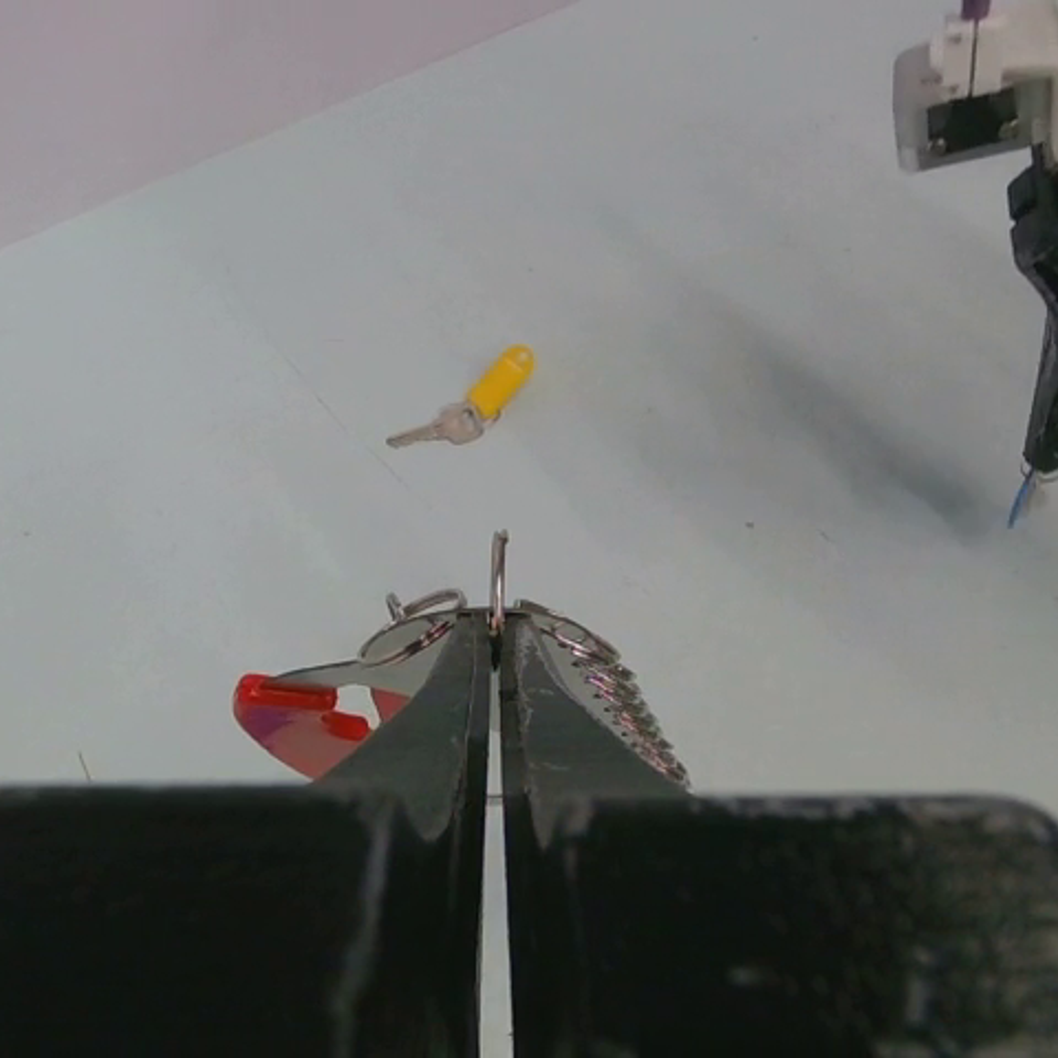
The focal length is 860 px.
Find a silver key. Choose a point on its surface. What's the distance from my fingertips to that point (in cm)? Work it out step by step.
Where the fingertips would meet: at (494, 638), depth ≈ 14.9 cm
Silver key: at (457, 424), depth ≈ 47.5 cm
Forward = object depth - fingertip depth = 47.5 - 14.9 = 32.6 cm
Right of the fingertips ≈ -2.5 cm
Down from the fingertips ≈ -7.9 cm
Total distance = √(forward² + right² + down²) = √(32.6² + (-2.5)² + (-7.9)²) = 33.6 cm
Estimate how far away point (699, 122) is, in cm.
59.7
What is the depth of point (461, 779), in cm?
8.2
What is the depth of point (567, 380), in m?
0.489
